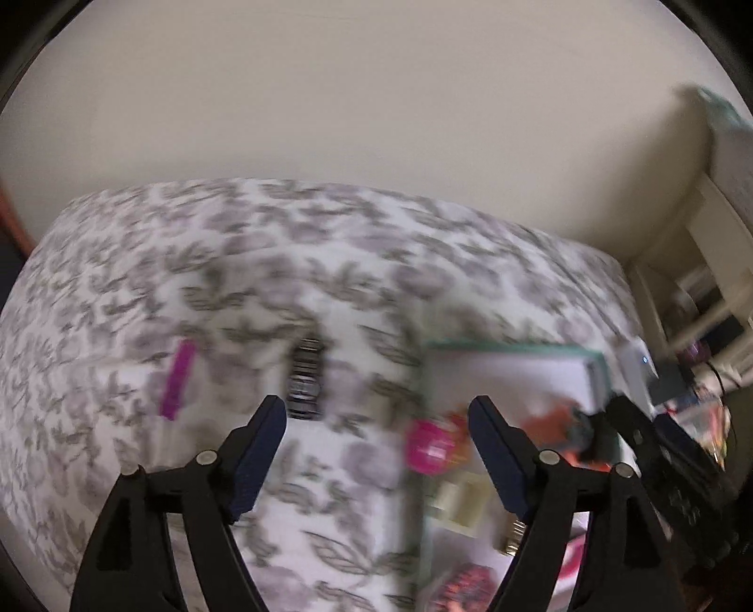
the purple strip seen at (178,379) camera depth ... 22 cm
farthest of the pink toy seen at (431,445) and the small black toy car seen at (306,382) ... the small black toy car
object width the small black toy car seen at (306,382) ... 3 cm
